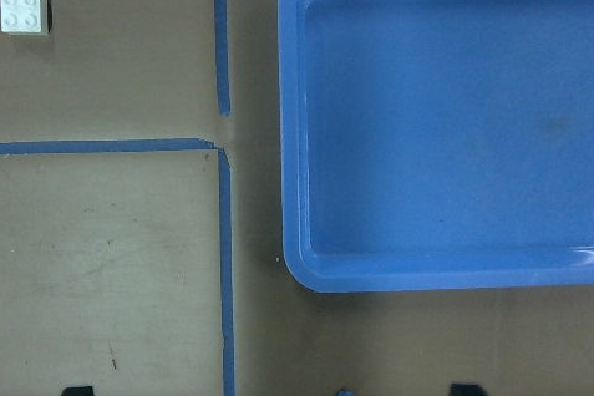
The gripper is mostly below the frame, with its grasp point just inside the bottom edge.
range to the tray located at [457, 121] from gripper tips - 390 millimetres
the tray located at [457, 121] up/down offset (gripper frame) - up: 73 millimetres
